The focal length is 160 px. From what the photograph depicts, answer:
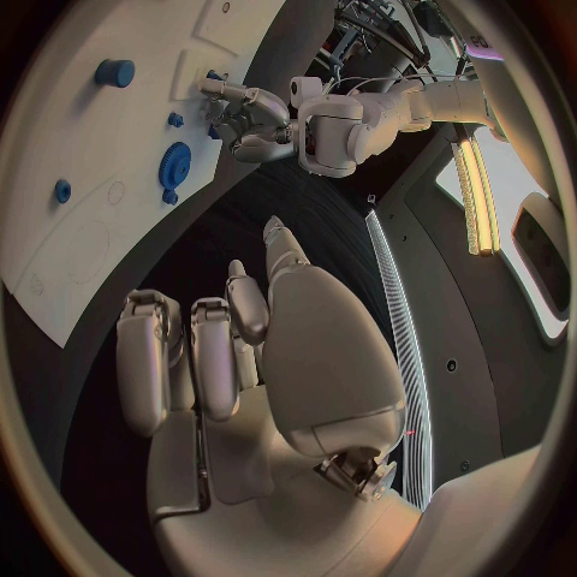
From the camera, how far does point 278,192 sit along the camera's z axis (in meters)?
1.310

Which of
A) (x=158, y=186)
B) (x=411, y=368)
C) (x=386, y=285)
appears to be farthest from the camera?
(x=386, y=285)

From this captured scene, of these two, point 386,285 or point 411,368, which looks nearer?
point 411,368

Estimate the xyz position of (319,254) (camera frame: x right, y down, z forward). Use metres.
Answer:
(0.268, -0.210, 1.214)

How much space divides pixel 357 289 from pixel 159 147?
57.55 inches

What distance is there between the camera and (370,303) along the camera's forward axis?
4.550 feet

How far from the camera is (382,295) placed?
1.686m

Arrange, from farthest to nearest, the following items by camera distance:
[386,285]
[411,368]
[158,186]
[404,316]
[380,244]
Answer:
[380,244]
[386,285]
[404,316]
[411,368]
[158,186]

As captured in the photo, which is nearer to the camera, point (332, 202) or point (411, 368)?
point (411, 368)

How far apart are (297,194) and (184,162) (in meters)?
1.490

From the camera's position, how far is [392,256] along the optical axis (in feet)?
6.003

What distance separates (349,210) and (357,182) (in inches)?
23.94

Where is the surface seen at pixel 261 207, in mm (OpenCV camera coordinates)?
(-161, -458, 1079)

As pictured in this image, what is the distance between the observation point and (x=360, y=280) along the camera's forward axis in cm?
144.7

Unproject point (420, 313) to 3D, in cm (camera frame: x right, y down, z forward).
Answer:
(129.0, 18.9, 120.4)

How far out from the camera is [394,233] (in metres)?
1.934

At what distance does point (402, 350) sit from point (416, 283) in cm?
59.9

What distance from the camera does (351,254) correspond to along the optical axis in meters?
1.608

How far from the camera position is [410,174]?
2.018 metres

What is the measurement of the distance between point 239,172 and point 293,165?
1762 millimetres

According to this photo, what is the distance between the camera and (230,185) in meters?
0.492

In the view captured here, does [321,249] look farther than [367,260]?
No

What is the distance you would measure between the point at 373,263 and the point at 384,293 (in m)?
0.373
